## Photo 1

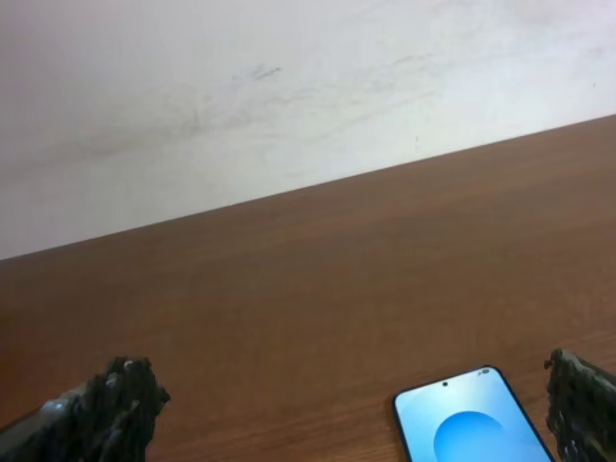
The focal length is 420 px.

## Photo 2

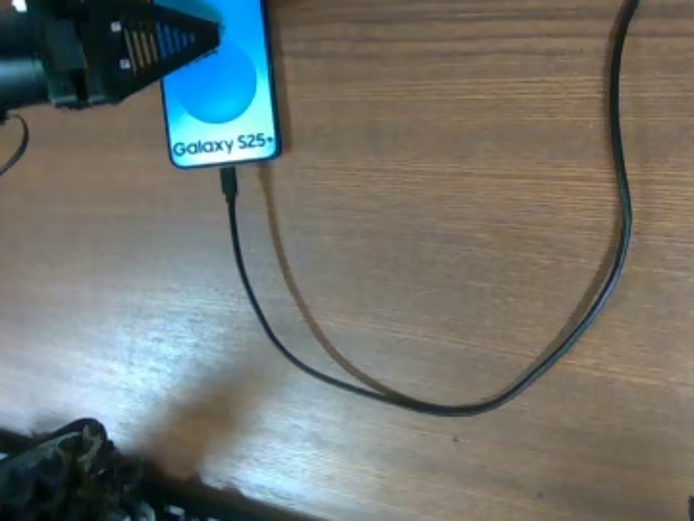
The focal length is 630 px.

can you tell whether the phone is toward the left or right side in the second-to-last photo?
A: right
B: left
A

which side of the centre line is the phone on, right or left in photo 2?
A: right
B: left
B

